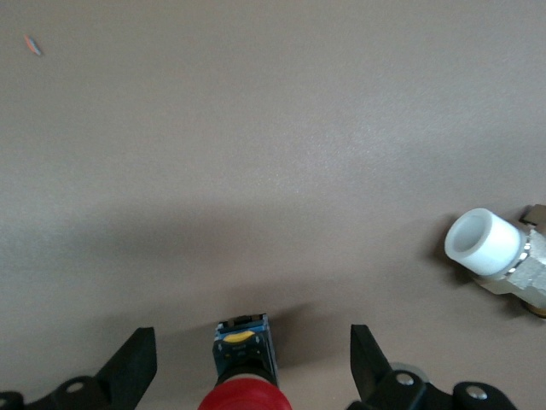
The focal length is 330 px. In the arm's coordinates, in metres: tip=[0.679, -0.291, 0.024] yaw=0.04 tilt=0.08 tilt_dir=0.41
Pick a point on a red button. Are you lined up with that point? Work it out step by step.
Red button: pixel (248, 397)
Going straight down, the gripper lands at: (254, 318)
Gap right in the image ≈ -0.002 m
Gap up in the image ≈ -0.011 m
Image right, in the arm's axes = (cos(yaw), sin(yaw)) = (cos(0.04), sin(0.04)) = (0.999, 0.040)
Image up, in the arm's axes = (-sin(yaw), cos(yaw)) = (-0.040, 0.999)
Move = gap right * image right + gap up * image up = -0.002 * (0.999, 0.040) + (-0.011) * (-0.040, 0.999) = (-0.002, -0.011) m
New position = tip + move = (0.679, -0.291) + (-0.002, -0.011) = (0.677, -0.302) m
Distance to move = sqrt((-0.002)^2 + (-0.011)^2) = 0.011 m
Lined up (within 0.02 m)? 0.011 < 0.02, so yes
